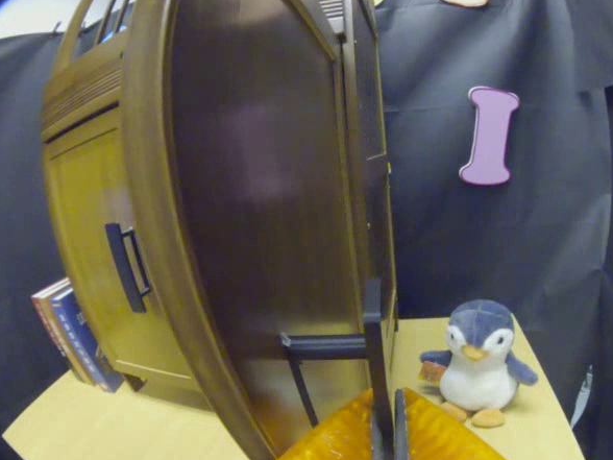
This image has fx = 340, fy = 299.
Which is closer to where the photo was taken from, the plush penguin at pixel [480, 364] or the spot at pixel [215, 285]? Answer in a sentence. Checking the plush penguin at pixel [480, 364] against the spot at pixel [215, 285], the one with less depth is the spot at pixel [215, 285].
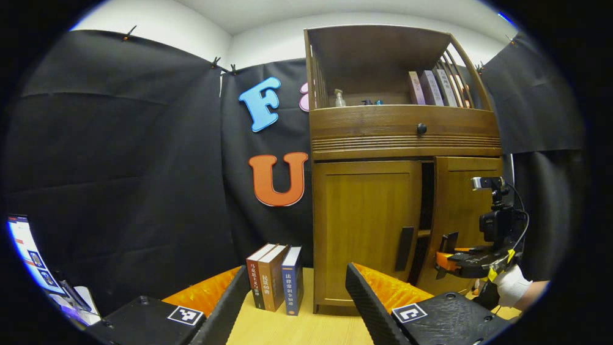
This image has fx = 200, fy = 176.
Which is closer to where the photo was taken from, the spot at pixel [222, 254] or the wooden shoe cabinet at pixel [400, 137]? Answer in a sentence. Checking the spot at pixel [222, 254] against the wooden shoe cabinet at pixel [400, 137], the one with less depth is the wooden shoe cabinet at pixel [400, 137].
